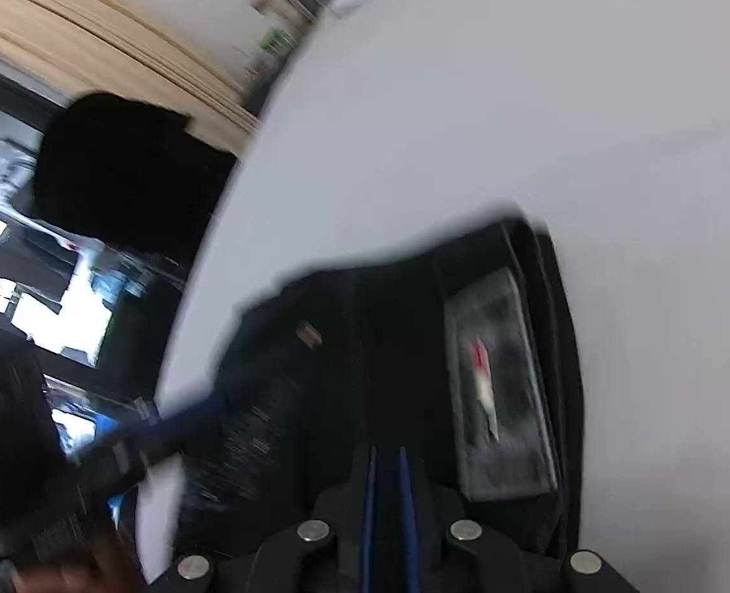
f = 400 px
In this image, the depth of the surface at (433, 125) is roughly 32.5 centimeters.
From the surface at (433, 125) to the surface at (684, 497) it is 32.7 centimeters.
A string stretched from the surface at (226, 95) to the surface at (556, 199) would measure 187.3 centimeters.
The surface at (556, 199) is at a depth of 19.8 centimeters.
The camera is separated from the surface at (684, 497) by 9.4 centimeters.
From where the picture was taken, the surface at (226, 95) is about 163.6 centimeters away.
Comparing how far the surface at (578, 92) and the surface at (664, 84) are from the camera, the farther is the surface at (578, 92).
